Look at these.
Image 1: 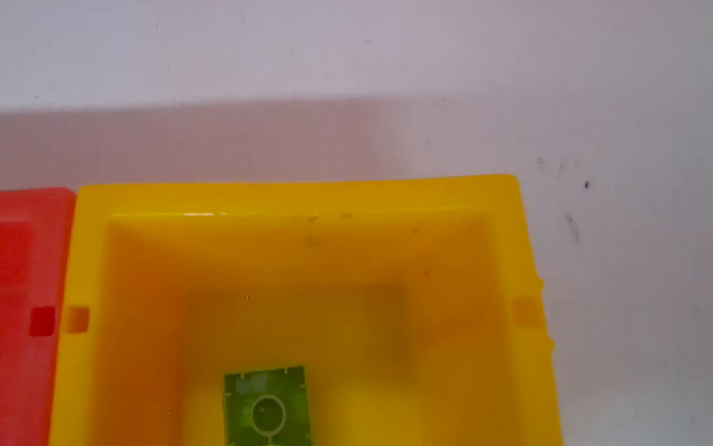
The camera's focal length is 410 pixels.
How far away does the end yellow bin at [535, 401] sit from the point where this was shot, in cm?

10.2

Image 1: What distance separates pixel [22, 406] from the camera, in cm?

8.5

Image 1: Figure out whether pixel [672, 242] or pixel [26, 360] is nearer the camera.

pixel [26, 360]

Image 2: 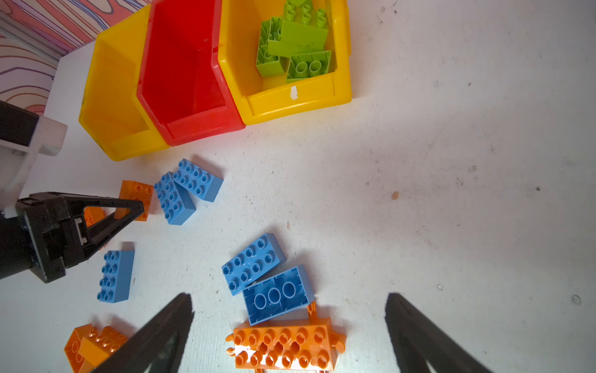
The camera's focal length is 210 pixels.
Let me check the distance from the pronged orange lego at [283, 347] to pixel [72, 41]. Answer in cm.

82.8

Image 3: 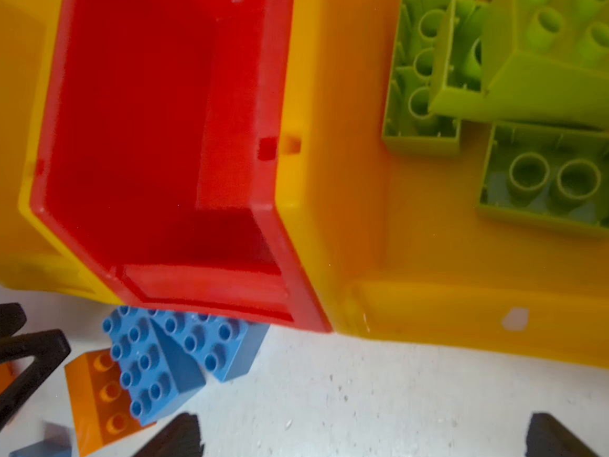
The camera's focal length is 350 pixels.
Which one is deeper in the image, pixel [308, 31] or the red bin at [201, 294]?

red bin at [201, 294]

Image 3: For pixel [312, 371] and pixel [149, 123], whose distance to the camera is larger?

pixel [149, 123]

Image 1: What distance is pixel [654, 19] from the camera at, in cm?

25.6

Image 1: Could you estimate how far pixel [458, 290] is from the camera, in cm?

13.5

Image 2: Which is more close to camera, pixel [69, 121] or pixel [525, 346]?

pixel [525, 346]

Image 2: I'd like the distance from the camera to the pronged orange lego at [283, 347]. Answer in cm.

18.8

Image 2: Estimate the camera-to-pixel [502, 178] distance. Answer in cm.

18.3

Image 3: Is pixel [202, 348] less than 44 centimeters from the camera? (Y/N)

Y

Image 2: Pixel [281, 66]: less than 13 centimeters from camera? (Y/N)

N

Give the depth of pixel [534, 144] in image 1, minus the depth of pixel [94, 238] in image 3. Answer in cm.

3.8

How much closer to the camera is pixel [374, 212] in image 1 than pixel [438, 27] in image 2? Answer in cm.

11.5

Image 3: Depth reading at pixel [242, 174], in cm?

21.5

